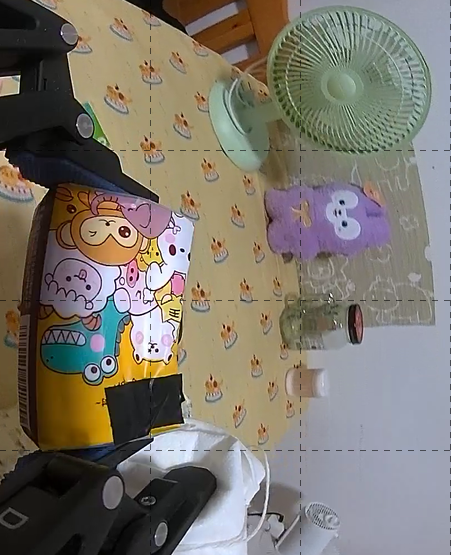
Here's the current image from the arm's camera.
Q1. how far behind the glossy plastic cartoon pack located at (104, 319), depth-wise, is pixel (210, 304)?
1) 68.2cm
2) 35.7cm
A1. 2

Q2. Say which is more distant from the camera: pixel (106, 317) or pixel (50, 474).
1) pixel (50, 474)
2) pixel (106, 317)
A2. 2

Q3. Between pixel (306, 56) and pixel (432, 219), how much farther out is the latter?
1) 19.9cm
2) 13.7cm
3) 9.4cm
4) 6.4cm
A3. 1

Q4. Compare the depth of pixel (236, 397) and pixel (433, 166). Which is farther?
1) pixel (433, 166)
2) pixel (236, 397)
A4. 1

